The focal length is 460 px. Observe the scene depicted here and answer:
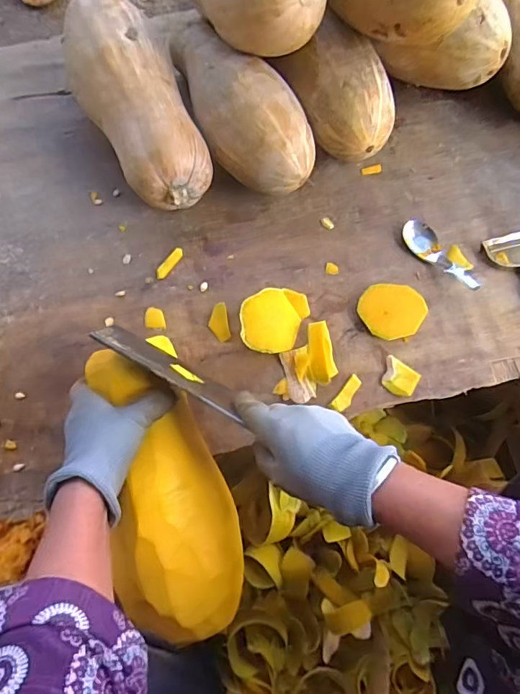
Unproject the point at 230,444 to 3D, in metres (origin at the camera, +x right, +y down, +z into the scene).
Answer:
(-0.033, 0.109, 0.519)

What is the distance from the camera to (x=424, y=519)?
31.1cm

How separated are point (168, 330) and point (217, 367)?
76 mm

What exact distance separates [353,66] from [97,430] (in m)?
0.509

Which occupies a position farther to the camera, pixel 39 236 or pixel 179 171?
pixel 39 236

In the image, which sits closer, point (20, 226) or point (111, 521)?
point (111, 521)

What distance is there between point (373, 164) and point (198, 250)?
0.899 ft

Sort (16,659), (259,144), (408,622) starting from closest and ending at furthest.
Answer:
(16,659)
(259,144)
(408,622)

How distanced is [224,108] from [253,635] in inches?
26.85

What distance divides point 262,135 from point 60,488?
43.0 centimetres

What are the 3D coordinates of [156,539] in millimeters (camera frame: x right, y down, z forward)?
(-86, 160, 384)

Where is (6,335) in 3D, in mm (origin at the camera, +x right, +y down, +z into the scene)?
(-309, -15, 564)

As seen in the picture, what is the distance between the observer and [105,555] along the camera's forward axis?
0.344m

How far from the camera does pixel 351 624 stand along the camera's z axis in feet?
1.780

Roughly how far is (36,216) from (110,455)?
1.321 ft

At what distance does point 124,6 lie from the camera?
1.917 ft

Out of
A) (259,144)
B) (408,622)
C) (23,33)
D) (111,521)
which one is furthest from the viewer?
(23,33)

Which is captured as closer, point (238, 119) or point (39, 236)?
point (238, 119)

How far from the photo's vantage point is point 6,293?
0.580 m

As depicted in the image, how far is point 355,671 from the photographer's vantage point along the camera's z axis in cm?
59.7

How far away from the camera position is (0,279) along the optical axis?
58.9 cm

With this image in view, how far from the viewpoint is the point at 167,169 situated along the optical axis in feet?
1.775

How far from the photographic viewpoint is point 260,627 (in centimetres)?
63.1
